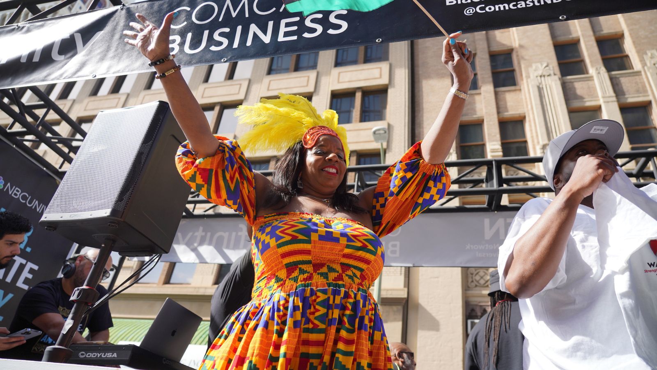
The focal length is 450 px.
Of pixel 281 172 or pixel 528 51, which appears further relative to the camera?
pixel 528 51

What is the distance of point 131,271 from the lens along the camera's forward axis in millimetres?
13516

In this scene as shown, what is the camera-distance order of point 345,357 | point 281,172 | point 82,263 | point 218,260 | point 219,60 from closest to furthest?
point 345,357
point 281,172
point 219,60
point 82,263
point 218,260

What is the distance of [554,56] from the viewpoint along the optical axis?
14.3 m

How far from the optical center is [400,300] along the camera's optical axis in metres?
10.9

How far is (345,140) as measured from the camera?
230 centimetres

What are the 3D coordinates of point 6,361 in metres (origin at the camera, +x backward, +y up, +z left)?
(-1.06, -0.41, 0.75)

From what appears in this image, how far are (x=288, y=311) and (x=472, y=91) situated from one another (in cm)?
1415

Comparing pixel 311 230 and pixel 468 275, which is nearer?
pixel 311 230

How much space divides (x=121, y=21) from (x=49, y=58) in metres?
0.56

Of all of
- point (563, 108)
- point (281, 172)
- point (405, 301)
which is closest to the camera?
point (281, 172)

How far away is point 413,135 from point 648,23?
8062mm

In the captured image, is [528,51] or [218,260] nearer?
[218,260]

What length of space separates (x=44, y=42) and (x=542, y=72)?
13952 millimetres

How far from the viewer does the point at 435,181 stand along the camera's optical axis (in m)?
1.92

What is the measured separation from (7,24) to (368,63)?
1277 cm

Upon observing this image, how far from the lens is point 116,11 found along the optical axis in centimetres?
310

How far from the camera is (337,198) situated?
1.96 m

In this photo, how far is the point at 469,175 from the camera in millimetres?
12930

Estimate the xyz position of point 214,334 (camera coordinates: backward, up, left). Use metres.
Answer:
(-2.54, -0.84, 0.64)

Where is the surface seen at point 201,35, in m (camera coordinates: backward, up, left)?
(-2.78, 0.92, 0.78)

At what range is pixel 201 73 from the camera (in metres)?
16.9

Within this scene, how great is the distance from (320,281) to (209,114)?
50.3ft
